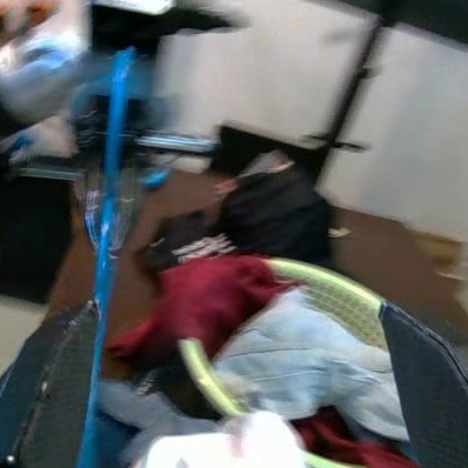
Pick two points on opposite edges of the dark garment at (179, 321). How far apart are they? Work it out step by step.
Actual span ≈ 18.5 cm
Edges: (135, 361), (252, 256)
Apparent span = √((252 − 135)² + (361 − 256)²) = 157 px
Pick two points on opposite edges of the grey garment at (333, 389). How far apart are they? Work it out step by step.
Actual span ≈ 17.7 cm
Edges: (245, 324), (401, 440)
Apparent span = √((401 − 245)² + (440 − 324)²) = 194 px
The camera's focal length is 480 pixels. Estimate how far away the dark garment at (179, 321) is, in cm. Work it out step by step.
Distance from the camera = focal length × actual span ÷ apparent span = 480 × 18.5 ÷ 157 = 56.6 cm
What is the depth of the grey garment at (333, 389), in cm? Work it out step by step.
Distance from the camera = focal length × actual span ÷ apparent span = 480 × 17.7 ÷ 194 = 43.8 cm
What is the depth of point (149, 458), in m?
0.31
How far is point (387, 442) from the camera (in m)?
0.41
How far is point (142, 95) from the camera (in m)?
0.28
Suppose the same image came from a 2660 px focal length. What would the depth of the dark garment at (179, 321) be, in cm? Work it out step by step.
Distance from the camera = focal length × actual span ÷ apparent span = 2660 × 18.5 ÷ 157 = 313.4 cm
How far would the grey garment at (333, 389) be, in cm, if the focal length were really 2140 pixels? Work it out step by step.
Distance from the camera = focal length × actual span ÷ apparent span = 2140 × 17.7 ÷ 194 = 195.2 cm
